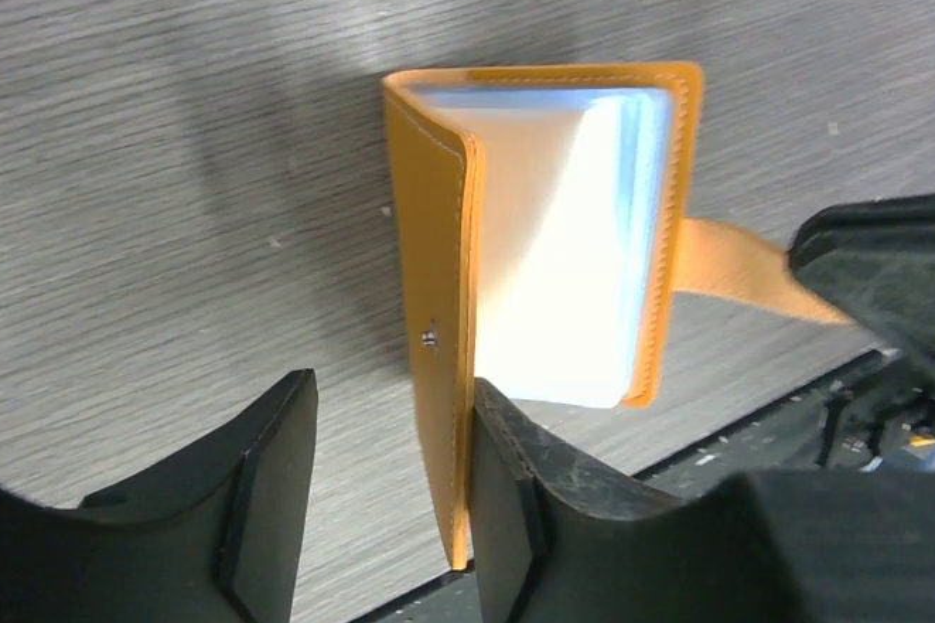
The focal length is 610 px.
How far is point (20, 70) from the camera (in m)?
0.133
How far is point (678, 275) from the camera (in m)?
0.172
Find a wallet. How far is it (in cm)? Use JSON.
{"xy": [552, 244], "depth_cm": 16.6}
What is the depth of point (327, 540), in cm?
23.3
